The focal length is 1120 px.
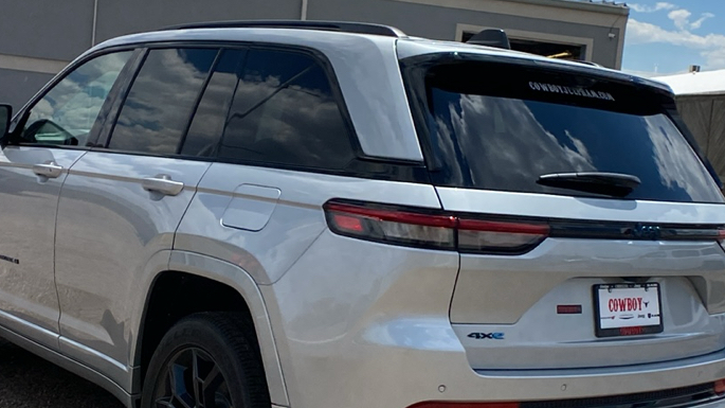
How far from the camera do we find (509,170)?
11.1 ft

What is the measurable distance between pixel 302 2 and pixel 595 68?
25625 mm

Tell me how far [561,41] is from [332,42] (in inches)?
1026

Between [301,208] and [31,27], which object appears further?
[31,27]

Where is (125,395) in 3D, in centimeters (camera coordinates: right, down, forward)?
(-88, 72, 422)

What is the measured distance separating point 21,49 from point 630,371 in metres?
27.4

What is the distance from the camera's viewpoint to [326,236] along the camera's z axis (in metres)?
3.32

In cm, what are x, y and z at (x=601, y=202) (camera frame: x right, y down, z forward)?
(75, 0, 349)

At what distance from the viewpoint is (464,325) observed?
3.23 metres

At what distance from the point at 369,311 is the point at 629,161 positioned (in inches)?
44.8

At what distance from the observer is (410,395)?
3181 mm

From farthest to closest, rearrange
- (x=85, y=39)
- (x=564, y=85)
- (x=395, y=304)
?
(x=85, y=39), (x=564, y=85), (x=395, y=304)

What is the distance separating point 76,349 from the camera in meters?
4.57

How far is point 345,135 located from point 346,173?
0.16 meters

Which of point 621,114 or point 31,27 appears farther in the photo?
point 31,27

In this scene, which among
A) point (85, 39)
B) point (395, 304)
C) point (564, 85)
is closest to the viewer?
point (395, 304)

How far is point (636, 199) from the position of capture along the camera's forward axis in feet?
11.9

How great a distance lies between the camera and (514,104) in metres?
3.59

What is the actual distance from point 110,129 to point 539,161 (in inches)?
77.9

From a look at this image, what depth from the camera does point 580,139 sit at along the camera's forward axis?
366 centimetres

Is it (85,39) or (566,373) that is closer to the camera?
(566,373)

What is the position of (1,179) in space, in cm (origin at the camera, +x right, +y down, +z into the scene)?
(-164, -11, 522)

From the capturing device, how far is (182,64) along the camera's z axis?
4.46 m
